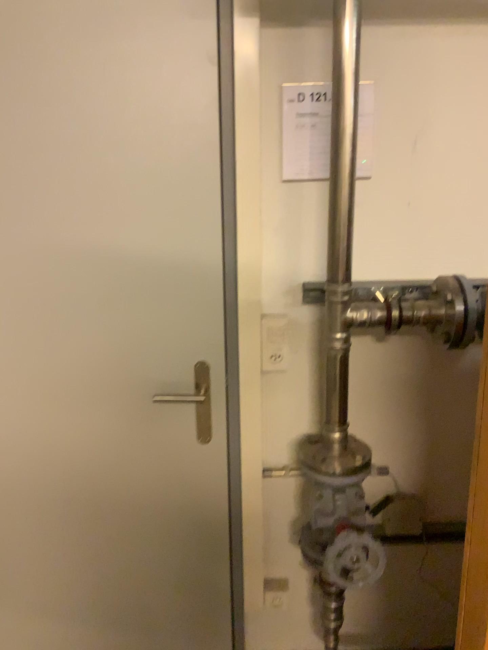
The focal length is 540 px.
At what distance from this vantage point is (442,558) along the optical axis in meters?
1.58

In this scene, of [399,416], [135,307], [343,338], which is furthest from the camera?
[399,416]

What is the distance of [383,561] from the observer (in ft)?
5.13

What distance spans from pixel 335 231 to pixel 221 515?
87 centimetres

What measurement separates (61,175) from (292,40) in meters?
0.62

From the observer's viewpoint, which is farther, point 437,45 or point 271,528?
point 271,528

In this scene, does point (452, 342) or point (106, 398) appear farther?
point (106, 398)

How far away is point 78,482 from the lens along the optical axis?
58.7 inches

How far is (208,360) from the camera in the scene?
1409mm

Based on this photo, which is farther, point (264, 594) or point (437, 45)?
point (264, 594)

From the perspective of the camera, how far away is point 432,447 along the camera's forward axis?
1.50 meters

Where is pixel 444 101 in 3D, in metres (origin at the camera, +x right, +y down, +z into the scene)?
(0.47, -0.51, 1.27)

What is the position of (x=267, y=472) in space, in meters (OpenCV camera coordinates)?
(0.07, 0.43, 1.50)

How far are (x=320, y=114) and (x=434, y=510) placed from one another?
1.12 metres

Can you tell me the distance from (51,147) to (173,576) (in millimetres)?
1214

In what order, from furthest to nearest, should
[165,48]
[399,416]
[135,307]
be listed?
[399,416]
[135,307]
[165,48]

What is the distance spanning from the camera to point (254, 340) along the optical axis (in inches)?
54.5

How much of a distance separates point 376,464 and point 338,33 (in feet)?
3.52

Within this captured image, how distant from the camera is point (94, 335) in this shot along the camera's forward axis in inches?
54.6

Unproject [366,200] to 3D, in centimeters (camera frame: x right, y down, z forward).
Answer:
(30, -29, 133)

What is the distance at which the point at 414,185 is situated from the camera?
1315mm

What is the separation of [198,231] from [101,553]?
37.8 inches

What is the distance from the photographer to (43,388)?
1.42m
